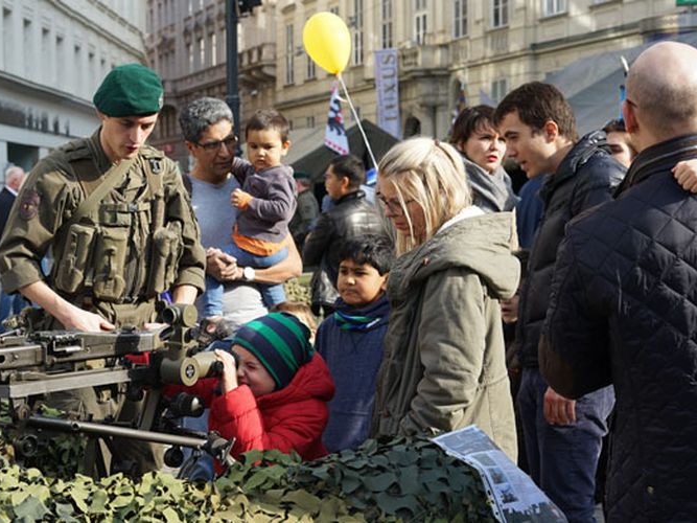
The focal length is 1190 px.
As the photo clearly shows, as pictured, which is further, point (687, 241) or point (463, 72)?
point (463, 72)

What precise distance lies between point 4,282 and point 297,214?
10.9 meters

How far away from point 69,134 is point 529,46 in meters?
18.3

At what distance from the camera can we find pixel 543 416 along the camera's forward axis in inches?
172

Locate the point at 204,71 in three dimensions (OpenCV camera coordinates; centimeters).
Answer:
(-903, -1187, 7467)

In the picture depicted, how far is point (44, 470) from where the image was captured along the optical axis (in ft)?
11.2

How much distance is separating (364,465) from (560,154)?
6.76 feet

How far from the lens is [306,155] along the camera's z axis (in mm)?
19405

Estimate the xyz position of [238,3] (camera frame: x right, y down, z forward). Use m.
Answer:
(-1.26, -2.95, 13.67)

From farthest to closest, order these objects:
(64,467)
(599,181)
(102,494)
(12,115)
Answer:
(12,115), (599,181), (64,467), (102,494)

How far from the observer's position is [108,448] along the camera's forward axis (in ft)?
11.5

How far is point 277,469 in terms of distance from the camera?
9.61 ft

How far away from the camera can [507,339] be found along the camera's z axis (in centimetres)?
553

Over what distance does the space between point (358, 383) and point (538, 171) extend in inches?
43.6

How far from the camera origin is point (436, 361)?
139 inches

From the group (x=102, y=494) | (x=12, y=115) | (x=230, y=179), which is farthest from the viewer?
(x=12, y=115)

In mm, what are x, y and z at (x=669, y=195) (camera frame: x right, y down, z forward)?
(748, -155, 2783)

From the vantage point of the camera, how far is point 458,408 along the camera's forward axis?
3550 millimetres

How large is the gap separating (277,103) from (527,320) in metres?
54.4

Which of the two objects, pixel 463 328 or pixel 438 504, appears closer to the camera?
pixel 438 504

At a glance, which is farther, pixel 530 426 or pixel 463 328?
pixel 530 426

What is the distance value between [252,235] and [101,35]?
147 ft

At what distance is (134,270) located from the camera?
4.07 meters
